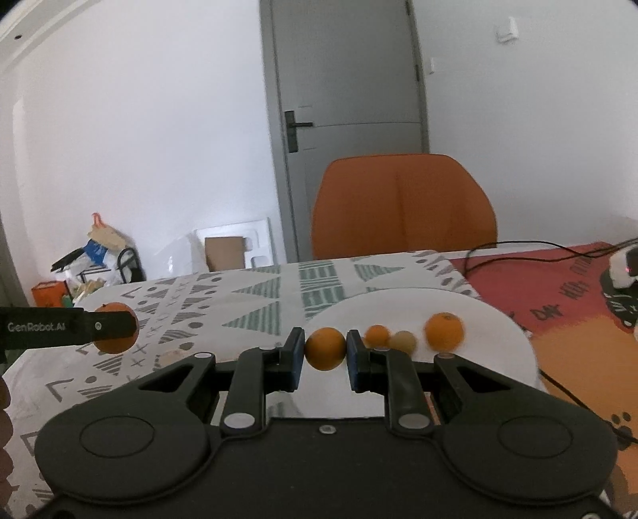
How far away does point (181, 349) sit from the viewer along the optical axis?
29.8cm

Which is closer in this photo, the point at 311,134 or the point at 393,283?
the point at 393,283

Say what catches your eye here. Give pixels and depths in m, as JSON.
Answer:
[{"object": "small orange", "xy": [325, 348], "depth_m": 0.120}]

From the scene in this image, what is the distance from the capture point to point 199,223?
1676mm

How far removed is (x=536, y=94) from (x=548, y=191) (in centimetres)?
31.5

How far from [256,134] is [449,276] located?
4.799ft

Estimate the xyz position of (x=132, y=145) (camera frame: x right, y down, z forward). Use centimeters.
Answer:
(-121.9, -73.7, 145.4)

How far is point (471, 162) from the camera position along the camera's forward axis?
1.168m

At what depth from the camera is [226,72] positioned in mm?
1362

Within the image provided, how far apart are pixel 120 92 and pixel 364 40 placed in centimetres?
153.7

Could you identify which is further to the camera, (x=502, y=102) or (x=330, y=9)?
(x=330, y=9)

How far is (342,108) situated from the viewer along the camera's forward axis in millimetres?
1487

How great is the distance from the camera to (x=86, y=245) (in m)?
1.451

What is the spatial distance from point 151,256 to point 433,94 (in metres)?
1.987

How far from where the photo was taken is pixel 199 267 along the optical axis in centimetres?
159.8

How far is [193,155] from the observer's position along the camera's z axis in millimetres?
1526

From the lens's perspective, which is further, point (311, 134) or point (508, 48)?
point (311, 134)

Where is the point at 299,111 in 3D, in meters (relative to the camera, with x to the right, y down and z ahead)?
(-0.155, -0.831, 1.478)
